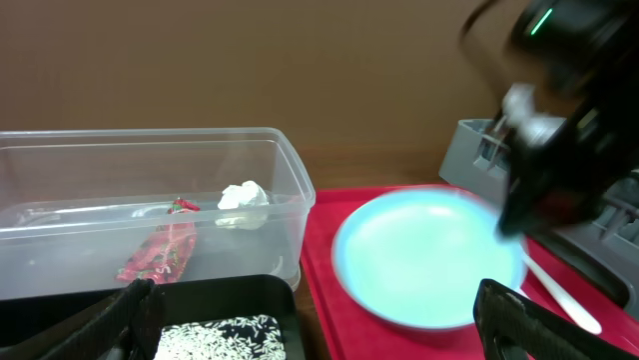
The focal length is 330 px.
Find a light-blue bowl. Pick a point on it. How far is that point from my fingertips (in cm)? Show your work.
Where the fingertips would meet: pixel (317, 296), depth ≈ 9.5 cm
Light-blue bowl: pixel (420, 246), depth ≈ 39.3 cm
Forward = object depth − fingertip depth = 39.3 − 9.5 = 29.8 cm
Right of the fingertips ≈ 12.3 cm
Down from the fingertips ≈ 4.5 cm
Distance = √(forward² + right² + down²) = √(29.8² + 12.3² + 4.5²) = 32.6 cm
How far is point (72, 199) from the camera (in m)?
0.384
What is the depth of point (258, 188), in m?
0.363
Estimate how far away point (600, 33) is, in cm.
21.0
